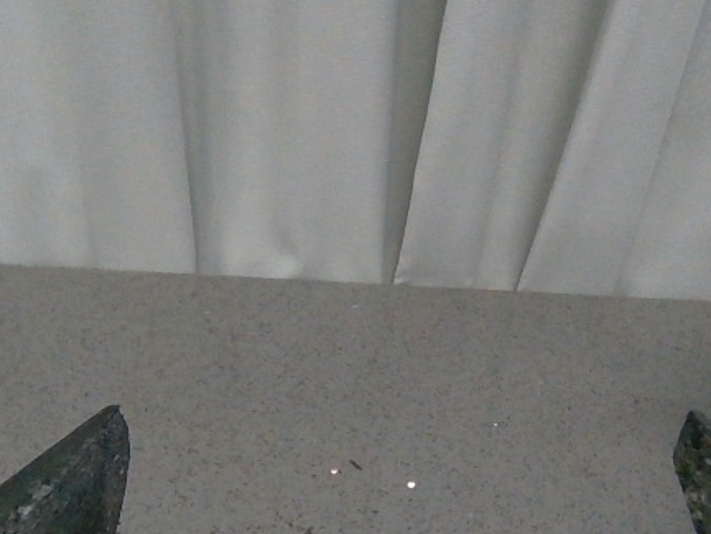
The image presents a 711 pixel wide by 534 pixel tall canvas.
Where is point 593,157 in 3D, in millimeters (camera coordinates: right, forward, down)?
(212, 598, -97)

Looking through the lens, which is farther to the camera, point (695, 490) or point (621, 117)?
point (621, 117)

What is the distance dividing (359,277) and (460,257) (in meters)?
0.102

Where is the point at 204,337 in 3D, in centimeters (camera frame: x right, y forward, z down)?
(-13.2, 56.9, 6.1)

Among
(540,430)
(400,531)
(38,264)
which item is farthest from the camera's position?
(38,264)

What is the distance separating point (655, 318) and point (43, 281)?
1.976ft

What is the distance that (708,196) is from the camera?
63.5cm

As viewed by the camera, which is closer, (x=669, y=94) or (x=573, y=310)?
(x=669, y=94)

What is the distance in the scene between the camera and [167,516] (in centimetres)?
40.3

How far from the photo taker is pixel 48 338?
54.9cm

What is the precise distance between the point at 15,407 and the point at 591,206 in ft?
1.713

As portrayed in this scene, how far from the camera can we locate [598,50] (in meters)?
0.554

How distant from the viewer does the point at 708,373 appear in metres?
0.585

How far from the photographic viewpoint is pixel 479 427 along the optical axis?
0.499 meters

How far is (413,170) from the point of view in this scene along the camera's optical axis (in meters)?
0.623

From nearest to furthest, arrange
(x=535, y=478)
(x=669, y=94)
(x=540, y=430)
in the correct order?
(x=535, y=478)
(x=540, y=430)
(x=669, y=94)

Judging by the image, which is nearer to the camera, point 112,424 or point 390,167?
point 112,424

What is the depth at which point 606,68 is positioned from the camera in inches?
21.92

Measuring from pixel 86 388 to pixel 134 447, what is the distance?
0.079 m

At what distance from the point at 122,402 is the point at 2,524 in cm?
45.0

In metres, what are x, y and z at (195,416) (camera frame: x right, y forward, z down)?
(-0.121, 0.484, 0.112)

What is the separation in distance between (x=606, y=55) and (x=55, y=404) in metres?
0.516

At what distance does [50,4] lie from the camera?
52.8 centimetres
